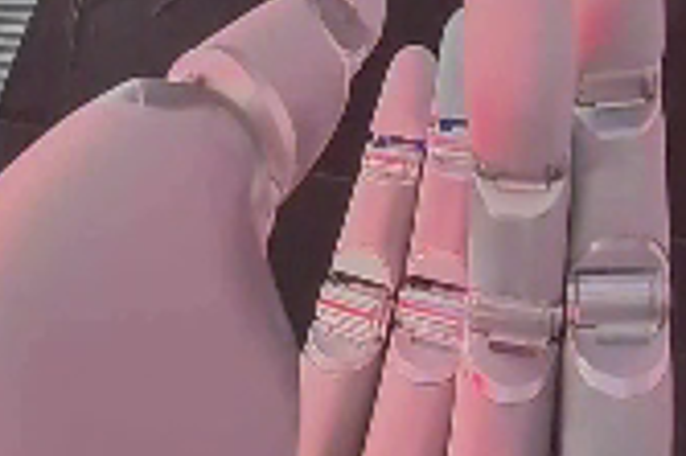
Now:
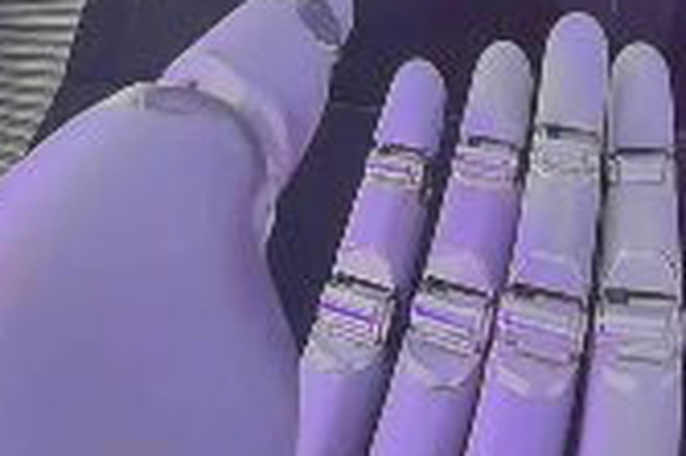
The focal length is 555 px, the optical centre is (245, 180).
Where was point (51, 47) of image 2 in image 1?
out of view
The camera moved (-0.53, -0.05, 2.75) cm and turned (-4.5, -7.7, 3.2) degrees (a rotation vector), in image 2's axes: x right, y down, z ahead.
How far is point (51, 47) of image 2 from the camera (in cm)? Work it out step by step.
Same point in image 1: out of view, so can't triangulate
Depth ≈ 113.4 cm
